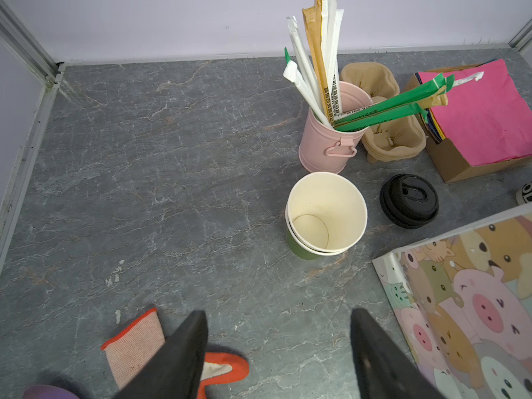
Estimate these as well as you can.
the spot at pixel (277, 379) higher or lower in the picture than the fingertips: lower
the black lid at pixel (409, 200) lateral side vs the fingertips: right
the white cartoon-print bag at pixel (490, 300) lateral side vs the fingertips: right
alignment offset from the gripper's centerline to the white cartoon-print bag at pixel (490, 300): right: 18.3 cm; down: 7.0 cm
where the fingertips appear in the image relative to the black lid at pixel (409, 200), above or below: below
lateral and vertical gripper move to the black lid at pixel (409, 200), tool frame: right: 21.9 cm; down: 8.0 cm
